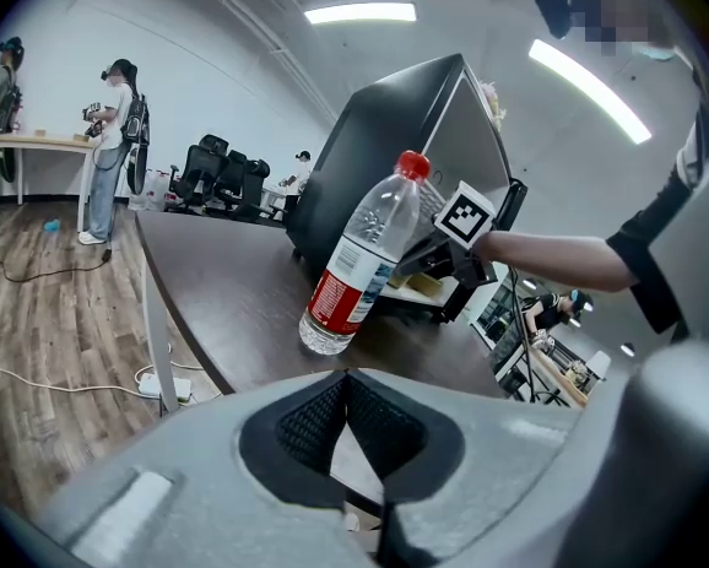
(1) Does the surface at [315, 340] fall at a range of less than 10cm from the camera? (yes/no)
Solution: No
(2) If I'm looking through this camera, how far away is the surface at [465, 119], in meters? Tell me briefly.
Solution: The surface at [465, 119] lies at roughly 0.272m from the camera.
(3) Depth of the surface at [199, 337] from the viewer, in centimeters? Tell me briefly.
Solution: The surface at [199, 337] sits 13.1cm from the camera.
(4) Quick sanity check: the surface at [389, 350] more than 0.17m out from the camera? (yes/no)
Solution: Yes
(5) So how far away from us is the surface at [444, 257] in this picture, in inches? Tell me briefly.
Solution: The z-distance from the camera to the surface at [444, 257] is 11.0in.
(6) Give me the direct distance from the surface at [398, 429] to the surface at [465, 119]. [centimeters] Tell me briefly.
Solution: Going straight from the surface at [398, 429] to the surface at [465, 119] covers 49.9cm.
